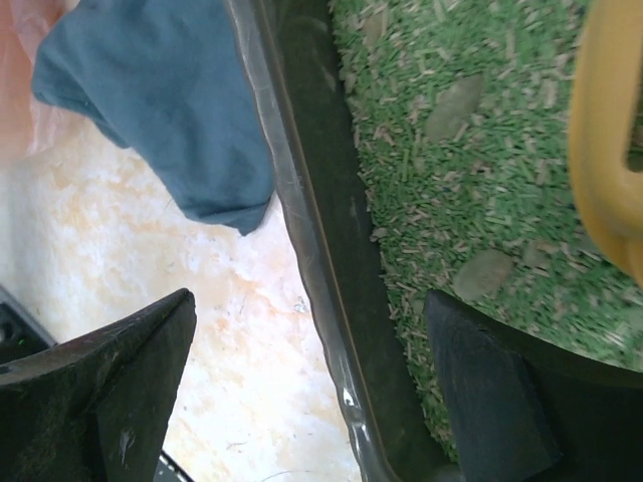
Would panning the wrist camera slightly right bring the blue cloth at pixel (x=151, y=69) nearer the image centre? no
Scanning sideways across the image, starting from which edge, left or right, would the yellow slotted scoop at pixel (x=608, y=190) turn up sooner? right
